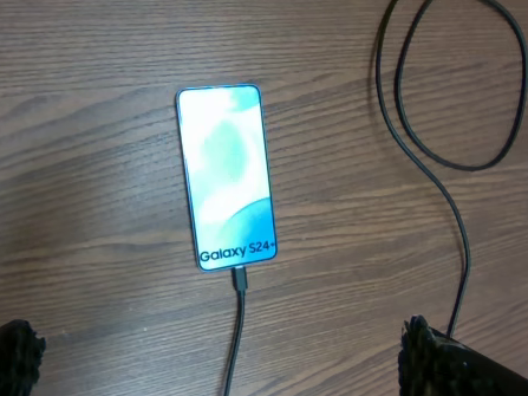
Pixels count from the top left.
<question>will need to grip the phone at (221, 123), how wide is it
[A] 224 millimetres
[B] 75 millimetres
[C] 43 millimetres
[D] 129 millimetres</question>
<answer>B</answer>
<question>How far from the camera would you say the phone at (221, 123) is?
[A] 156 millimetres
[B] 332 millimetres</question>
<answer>B</answer>
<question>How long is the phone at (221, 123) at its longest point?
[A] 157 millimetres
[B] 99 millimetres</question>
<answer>A</answer>
